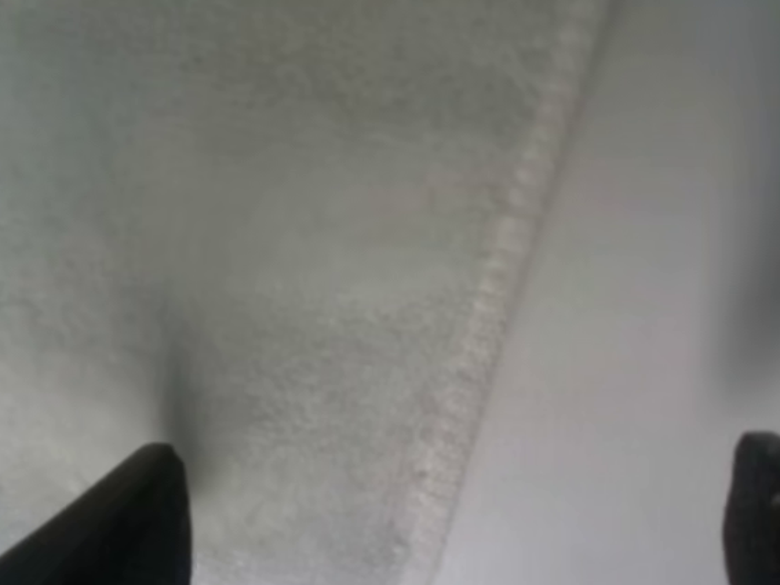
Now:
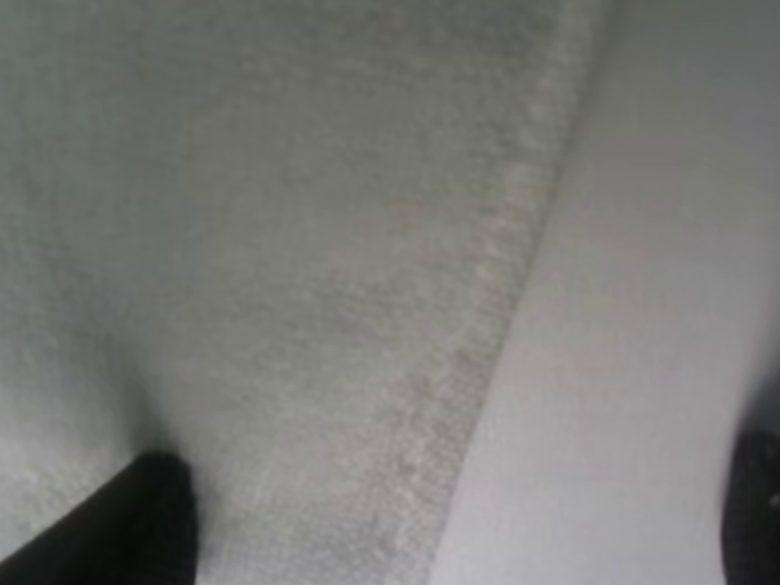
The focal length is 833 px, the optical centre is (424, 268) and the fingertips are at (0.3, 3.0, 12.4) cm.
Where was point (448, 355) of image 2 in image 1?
[451, 375]
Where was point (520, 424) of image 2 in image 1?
[514, 433]
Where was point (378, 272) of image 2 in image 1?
[390, 303]
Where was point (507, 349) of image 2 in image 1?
[503, 363]
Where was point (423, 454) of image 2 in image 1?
[433, 460]
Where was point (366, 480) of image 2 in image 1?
[381, 490]
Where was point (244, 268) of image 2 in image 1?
[280, 296]
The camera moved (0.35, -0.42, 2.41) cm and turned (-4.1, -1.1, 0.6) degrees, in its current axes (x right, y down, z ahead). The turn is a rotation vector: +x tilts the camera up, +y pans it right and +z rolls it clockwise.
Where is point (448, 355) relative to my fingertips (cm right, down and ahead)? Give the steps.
Same point in image 1: (451, 375)
Lens distortion: small
With the camera's turn undone = (451, 375) rotated by (4.1, 1.1, -0.6) degrees = (468, 315)
Shift in y = 315 − 355 = -40 px
Pixels from centre = 315 − 268 = 47 px
Depth = (focal length × move down − pixels from centre × move ahead) / shift = (833 × (-0.42) − 47 × 2.41) / (-40) = (-349.86 − 113.27) / (-40) = -463.13 / (-40) = 11.6 cm
Right of the camera = (x − centre x) × depth / focal length = (448 − 424) × 11.6 / 833 = 0.3 cm
Down from the camera = (y − centre y) × depth / focal length = (355 − 268) × 11.6 / 833 = 1.2 cm
From the fingertips = (right, down, depth) − fingertips = (0.3, 1.2, 11.6) − (0.3, 3.0, 12.4) = (0.0, -1.8, -0.8) cm
Between the fingers? no
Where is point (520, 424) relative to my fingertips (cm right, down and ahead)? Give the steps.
Same point in image 1: (514, 433)
Lens distortion: small
With the camera's turn undone = (514, 433) rotated by (4.1, 1.1, -0.6) degrees = (530, 371)
Shift in y = 371 − 424 = -53 px
Pixels from centre = 371 − 268 = 103 px
Depth = (focal length × move down − pixels from centre × move ahead) / shift = (833 × (-0.42) − 103 × 2.41) / (-53) = (-349.86 − 248.23) / (-53) = -598.09 / (-53) = 11.3 cm
Right of the camera = (x − centre x) × depth / focal length = (520 − 424) × 11.3 / 833 = 1.3 cm
Down from the camera = (y − centre y) × depth / focal length = (424 − 268) × 11.3 / 833 = 2.1 cm
From the fingertips = (right, down, depth) − fingertips = (1.3, 2.1, 11.3) − (0.3, 3.0, 12.4) = (1.0, -0.9, -1.1) cm
Between the fingers? maybe
